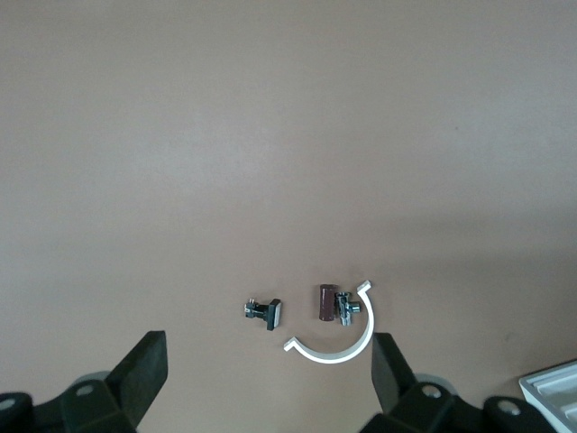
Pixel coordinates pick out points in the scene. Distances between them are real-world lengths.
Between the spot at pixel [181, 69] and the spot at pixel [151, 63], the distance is 5.6 centimetres.
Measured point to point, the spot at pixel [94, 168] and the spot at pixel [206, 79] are 27.0 centimetres apart.
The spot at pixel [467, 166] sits 59.6 centimetres from the camera.
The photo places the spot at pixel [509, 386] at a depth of 63.4 centimetres.
